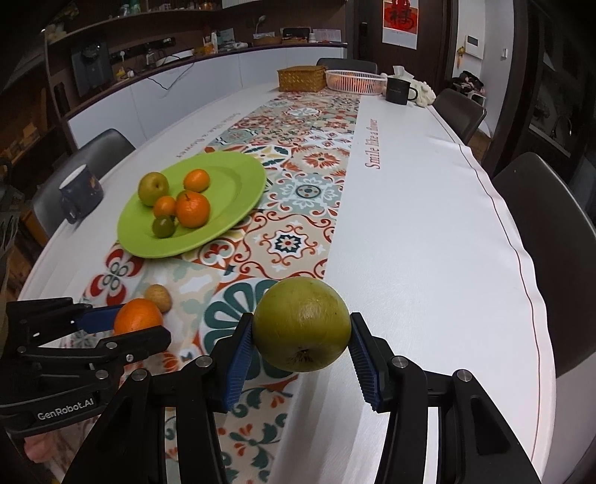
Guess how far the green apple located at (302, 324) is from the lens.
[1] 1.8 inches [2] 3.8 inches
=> 2
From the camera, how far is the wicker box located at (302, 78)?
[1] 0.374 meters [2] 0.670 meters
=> 2
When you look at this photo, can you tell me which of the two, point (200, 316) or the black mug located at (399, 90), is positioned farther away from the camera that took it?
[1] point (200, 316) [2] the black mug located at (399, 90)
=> 2
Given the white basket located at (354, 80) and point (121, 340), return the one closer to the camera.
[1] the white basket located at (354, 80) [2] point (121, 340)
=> 2
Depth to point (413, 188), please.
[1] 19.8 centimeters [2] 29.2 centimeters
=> 2
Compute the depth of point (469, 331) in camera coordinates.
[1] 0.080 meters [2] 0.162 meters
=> 2
